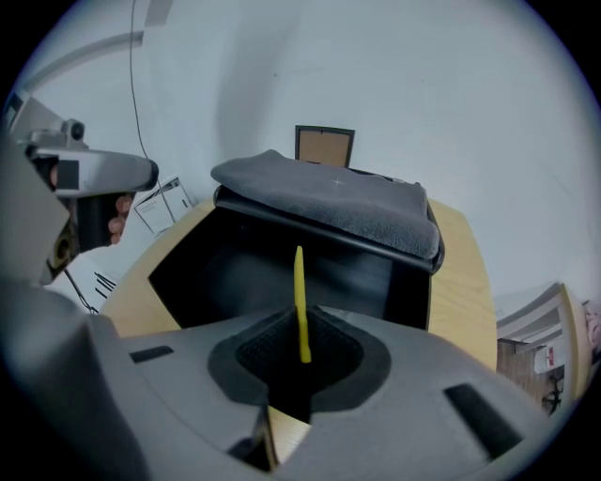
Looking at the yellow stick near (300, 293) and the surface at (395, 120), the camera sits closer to the yellow stick near (300, 293).
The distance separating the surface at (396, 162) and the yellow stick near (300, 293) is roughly 35 cm.
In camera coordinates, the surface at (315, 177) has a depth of 16 cm.
